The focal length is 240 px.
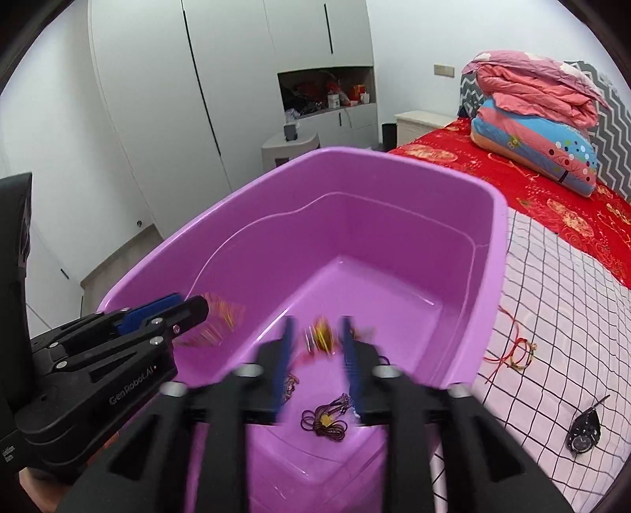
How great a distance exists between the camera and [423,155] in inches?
29.09

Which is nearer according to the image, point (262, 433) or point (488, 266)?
point (488, 266)

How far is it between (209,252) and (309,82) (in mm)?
2188

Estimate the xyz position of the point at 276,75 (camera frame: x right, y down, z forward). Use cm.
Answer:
(-25.6, -122.4, 115.9)

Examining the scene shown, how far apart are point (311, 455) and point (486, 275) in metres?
0.248

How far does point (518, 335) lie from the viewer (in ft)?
0.850

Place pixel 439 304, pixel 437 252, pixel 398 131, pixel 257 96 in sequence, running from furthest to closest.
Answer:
1. pixel 398 131
2. pixel 257 96
3. pixel 439 304
4. pixel 437 252

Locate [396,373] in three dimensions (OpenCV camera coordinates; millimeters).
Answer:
(29, 39, 80)

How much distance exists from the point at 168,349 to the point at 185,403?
1.33 inches

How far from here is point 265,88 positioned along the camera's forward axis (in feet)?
3.853

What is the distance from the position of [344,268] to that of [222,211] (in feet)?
0.737

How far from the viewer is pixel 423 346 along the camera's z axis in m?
0.284

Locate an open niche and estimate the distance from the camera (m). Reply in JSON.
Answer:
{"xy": [327, 91], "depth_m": 1.766}

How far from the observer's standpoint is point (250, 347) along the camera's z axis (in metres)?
0.315

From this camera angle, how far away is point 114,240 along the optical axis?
1448 millimetres

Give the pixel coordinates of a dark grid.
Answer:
(560, 316)

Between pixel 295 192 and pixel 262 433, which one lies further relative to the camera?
pixel 295 192

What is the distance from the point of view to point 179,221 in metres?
1.283

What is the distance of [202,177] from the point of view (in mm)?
1247
